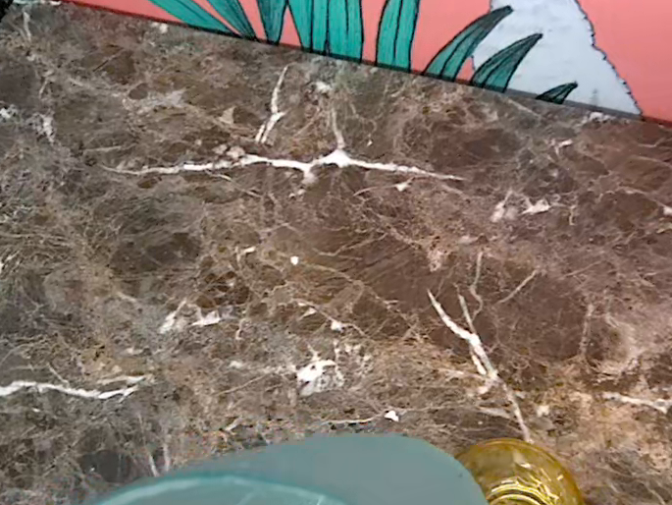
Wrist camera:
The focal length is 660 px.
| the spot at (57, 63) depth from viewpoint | 66.9 cm |
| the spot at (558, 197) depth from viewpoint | 46.7 cm |
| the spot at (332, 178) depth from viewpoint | 53.5 cm |
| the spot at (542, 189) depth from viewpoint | 47.5 cm |
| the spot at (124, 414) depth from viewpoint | 50.4 cm |
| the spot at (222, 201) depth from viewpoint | 55.6 cm |
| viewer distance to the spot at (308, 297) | 49.7 cm |
